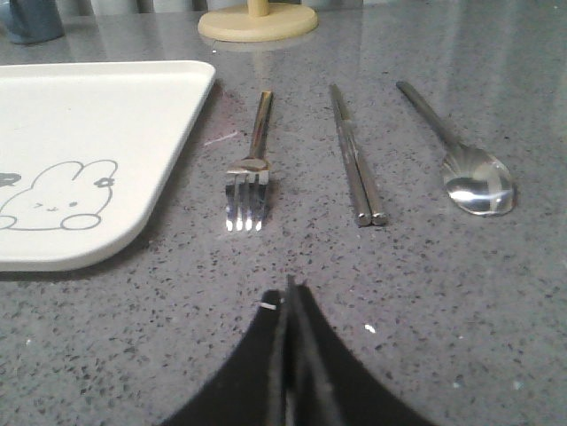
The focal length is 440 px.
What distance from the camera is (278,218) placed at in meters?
0.225

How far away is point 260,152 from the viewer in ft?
0.932

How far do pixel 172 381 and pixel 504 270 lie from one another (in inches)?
5.57

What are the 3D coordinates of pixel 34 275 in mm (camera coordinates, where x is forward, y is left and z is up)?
(200, 111, -33)

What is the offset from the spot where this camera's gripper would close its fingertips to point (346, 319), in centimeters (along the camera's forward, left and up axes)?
(5.3, -2.3, -1.3)

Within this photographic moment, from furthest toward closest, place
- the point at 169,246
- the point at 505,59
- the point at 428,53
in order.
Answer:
1. the point at 428,53
2. the point at 505,59
3. the point at 169,246

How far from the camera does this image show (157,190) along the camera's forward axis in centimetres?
22.9

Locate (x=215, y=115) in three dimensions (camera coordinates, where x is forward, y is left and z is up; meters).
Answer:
(0.334, 0.050, 0.066)

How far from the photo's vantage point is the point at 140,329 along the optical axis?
0.562ft

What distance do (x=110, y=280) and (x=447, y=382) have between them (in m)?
0.142

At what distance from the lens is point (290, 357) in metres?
0.093

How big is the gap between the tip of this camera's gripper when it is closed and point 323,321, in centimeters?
2.5

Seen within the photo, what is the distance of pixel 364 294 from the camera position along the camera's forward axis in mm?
180

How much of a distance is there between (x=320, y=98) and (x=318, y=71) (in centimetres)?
6.5

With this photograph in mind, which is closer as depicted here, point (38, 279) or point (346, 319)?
point (346, 319)

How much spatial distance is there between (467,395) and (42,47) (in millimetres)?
560

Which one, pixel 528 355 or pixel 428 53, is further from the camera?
pixel 428 53

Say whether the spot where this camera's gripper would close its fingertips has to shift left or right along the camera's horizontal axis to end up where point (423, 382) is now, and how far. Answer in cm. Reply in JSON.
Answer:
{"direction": "right", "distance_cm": 4.5}

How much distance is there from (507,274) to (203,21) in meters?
0.468

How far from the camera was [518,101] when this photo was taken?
0.325m

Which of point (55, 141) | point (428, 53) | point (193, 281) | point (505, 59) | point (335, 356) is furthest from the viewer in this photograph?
point (428, 53)

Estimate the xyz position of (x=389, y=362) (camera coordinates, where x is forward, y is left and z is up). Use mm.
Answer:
(154, -38, -56)

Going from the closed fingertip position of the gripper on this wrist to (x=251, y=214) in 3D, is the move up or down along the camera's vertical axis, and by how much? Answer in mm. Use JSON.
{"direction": "up", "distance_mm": 26}

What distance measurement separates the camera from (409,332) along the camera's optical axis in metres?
0.164

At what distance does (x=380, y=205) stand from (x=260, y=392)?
0.167 metres

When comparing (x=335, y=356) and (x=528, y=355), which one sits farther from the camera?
(x=528, y=355)

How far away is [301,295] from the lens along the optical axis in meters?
0.108
